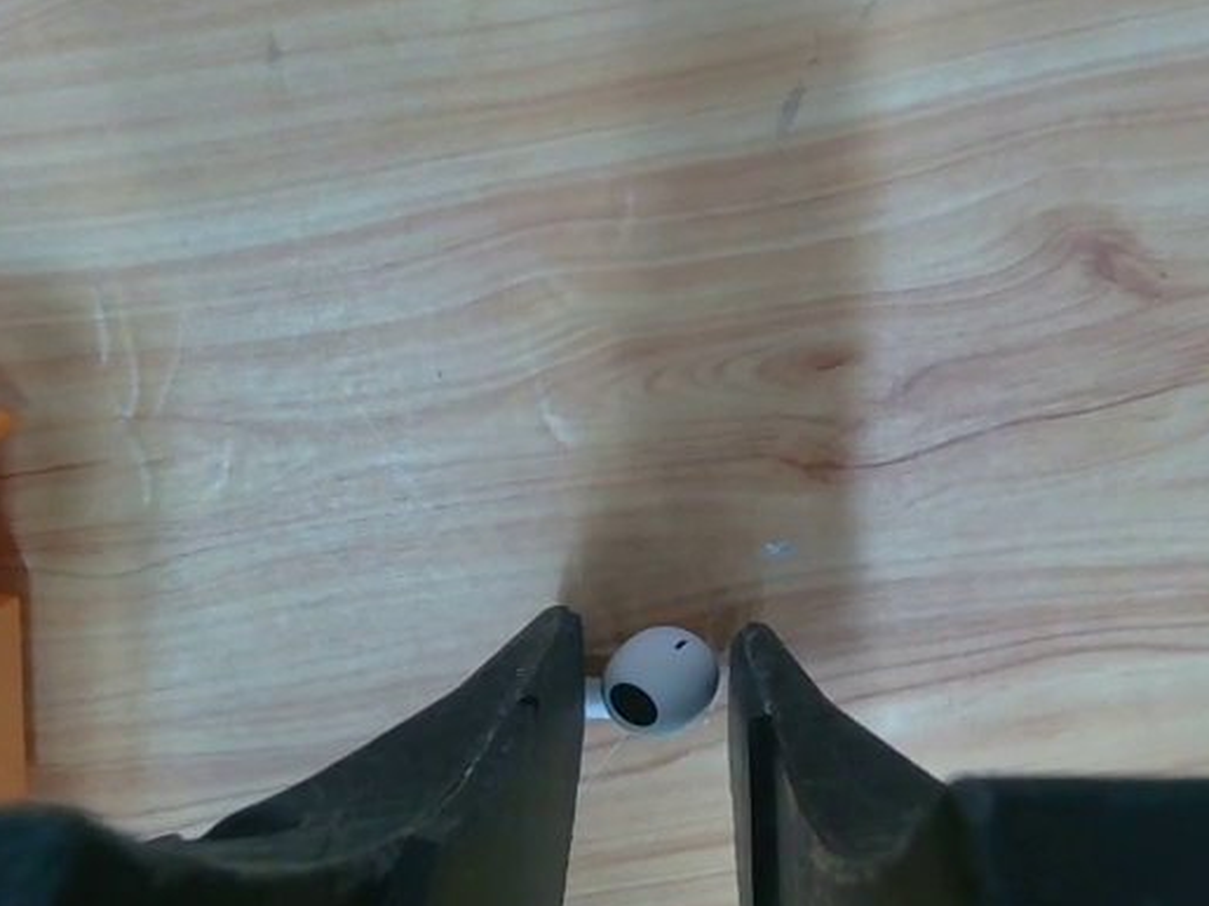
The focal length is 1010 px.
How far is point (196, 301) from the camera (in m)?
0.131
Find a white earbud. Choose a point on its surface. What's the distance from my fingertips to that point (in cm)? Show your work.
Where the fingertips would meet: pixel (653, 632), depth ≈ 14.9 cm
White earbud: pixel (651, 693), depth ≈ 14.6 cm
Forward = object depth - fingertip depth = 14.6 - 14.9 = -0.3 cm
Right of the fingertips ≈ 0.0 cm
Down from the fingertips ≈ 0.8 cm
Straight-line distance = √(forward² + right² + down²) = √((-0.3)² + 0.0² + 0.8²) = 0.9 cm
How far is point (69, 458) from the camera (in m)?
0.141
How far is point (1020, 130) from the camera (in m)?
0.121
